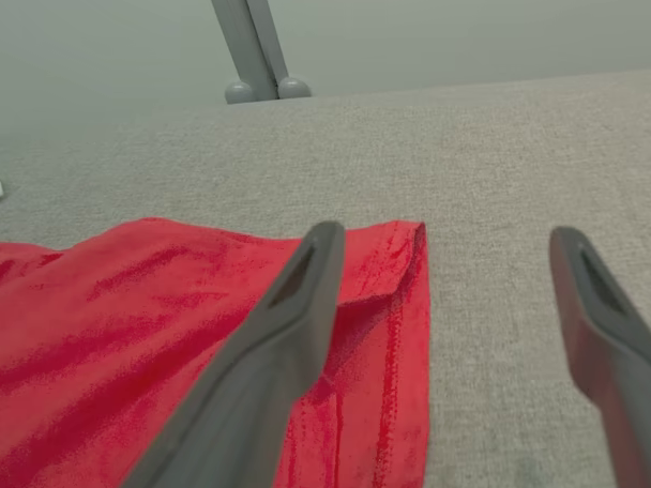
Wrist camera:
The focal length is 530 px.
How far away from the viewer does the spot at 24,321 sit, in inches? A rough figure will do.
9 in.
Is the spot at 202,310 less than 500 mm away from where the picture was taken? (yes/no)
Yes.
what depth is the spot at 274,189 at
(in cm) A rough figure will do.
29 cm.
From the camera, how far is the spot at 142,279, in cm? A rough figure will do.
23 cm.
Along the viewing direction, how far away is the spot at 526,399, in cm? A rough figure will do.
17 cm.
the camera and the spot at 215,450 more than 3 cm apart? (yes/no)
Yes.
